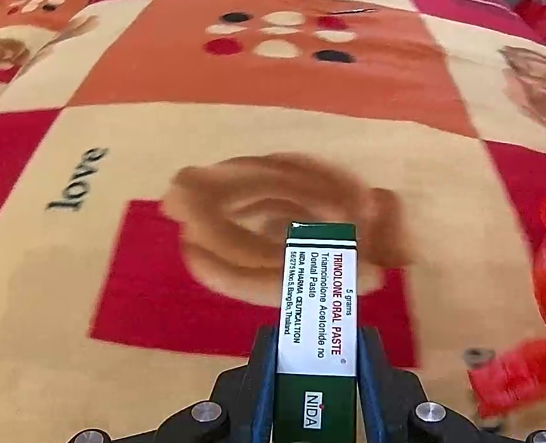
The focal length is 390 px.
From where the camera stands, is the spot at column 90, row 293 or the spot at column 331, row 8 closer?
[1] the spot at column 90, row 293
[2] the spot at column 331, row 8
1
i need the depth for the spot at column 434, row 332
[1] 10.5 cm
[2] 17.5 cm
2
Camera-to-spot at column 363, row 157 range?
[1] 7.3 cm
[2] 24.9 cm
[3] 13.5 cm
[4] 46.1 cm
2
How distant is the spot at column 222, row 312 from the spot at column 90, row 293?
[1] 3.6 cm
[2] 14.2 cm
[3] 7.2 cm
3
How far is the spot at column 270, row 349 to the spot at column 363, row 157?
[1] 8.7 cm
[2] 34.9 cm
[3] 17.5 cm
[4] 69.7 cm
3
